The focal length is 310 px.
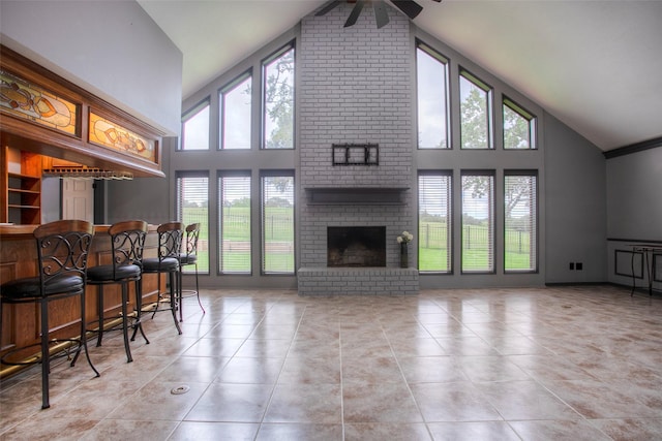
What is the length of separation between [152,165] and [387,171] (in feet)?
11.8

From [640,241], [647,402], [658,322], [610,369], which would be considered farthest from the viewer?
[640,241]

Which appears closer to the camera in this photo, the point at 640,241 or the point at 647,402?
the point at 647,402

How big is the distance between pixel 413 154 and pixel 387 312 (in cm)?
292

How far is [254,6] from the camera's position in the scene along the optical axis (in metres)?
4.43

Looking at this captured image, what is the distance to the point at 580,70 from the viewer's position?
4.34m

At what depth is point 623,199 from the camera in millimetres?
5277

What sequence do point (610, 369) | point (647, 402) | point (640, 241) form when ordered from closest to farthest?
point (647, 402) → point (610, 369) → point (640, 241)

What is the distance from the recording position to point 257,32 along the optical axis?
4.96 m

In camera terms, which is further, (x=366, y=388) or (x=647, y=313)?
(x=647, y=313)

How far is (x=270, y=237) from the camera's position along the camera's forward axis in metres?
5.47

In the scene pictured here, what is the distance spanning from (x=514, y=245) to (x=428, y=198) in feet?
5.76

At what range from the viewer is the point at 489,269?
5.48 metres

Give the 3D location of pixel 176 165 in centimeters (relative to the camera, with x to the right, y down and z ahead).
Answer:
(-275, -97, 543)

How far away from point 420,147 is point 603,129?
2.96 meters

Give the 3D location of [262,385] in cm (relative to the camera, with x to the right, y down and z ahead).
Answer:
(-47, 113, 209)

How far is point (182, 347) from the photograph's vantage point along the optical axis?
2.75 metres

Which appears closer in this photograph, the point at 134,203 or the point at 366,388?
the point at 366,388

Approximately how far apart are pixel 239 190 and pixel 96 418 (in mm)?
4119

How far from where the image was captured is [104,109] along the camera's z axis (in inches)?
126

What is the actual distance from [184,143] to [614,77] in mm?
6641

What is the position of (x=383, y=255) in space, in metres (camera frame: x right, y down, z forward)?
(0.92, 0.62, 5.36)

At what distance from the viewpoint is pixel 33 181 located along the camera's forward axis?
15.1 feet
